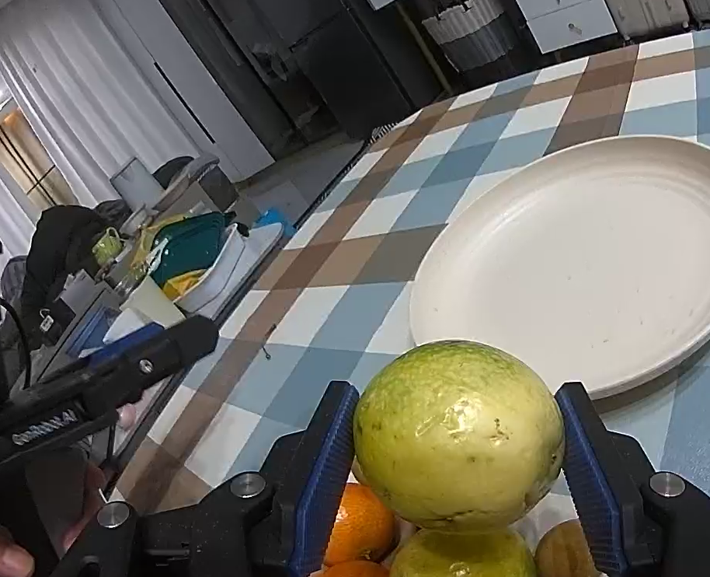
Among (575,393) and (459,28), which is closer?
(575,393)

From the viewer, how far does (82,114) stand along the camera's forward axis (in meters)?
3.688

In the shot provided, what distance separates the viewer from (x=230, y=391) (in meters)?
0.475

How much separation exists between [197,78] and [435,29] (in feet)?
8.473

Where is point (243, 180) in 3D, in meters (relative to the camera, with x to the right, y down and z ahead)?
(-1.109, -1.020, 4.480)

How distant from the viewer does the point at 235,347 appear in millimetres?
542

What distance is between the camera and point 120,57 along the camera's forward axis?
3.814 metres

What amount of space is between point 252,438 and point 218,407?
91 mm

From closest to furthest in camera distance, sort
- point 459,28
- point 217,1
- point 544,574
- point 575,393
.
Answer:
point 575,393 → point 544,574 → point 459,28 → point 217,1

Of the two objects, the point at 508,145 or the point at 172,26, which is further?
the point at 172,26

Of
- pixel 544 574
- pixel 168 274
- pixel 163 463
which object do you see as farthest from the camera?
pixel 168 274

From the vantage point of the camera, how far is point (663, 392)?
19.5 cm

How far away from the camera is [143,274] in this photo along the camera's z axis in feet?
3.836

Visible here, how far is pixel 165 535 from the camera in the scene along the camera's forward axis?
0.074 m

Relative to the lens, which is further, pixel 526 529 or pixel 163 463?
pixel 163 463

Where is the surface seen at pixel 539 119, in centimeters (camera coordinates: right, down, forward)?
(21.1, -20.0, 50.5)

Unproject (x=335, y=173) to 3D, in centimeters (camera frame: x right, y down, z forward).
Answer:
(-14.0, -75.3, 311.2)

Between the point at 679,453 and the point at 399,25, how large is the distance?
3.142m

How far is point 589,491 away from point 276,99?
13.888 feet

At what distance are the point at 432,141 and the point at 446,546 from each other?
582 mm

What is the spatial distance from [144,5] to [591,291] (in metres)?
4.734

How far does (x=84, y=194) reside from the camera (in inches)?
150.38

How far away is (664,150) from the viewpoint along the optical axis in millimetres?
287
